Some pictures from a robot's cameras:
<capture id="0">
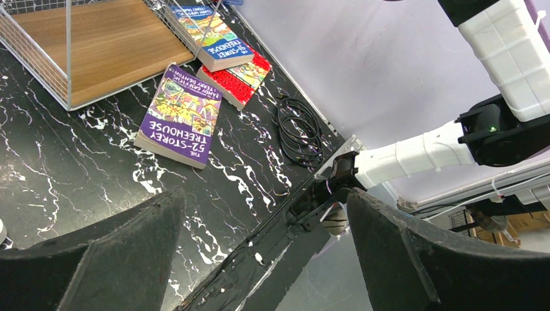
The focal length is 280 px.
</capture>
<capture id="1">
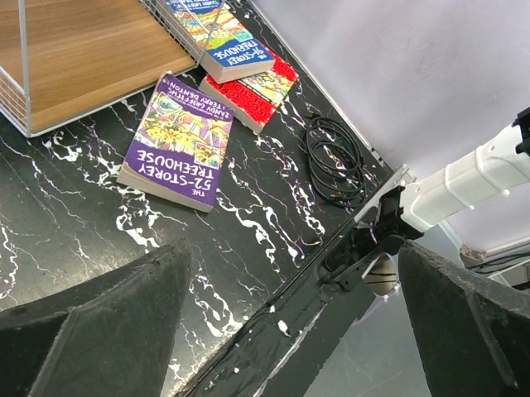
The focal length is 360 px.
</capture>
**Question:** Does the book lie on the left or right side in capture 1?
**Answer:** left

